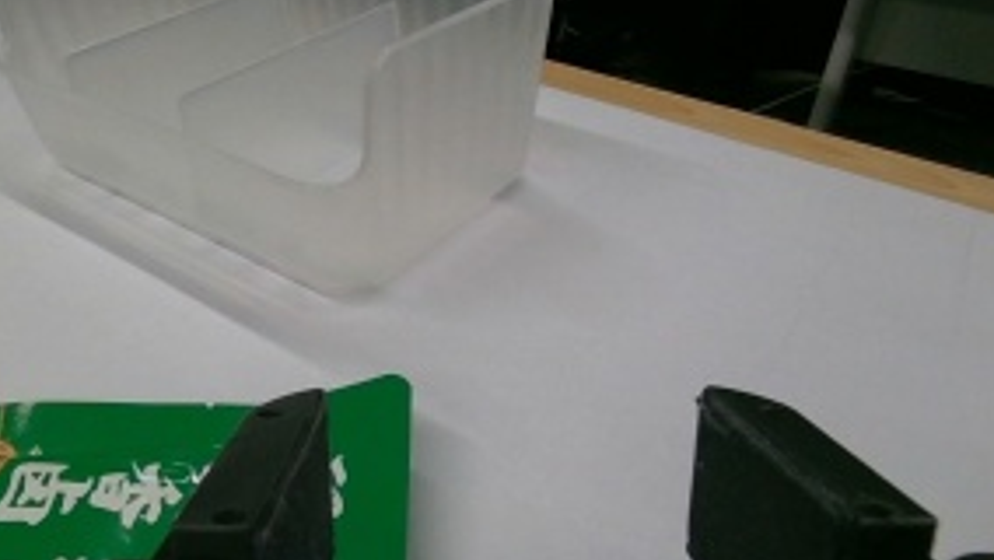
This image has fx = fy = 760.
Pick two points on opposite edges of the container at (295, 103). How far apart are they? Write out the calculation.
True size ≈ 22.8 cm
Edges: (40, 133), (526, 133)
Size in pixels = 526 - 40 = 486 px
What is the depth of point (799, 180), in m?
0.351
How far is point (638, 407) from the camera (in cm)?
25.2
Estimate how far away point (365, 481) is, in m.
0.206
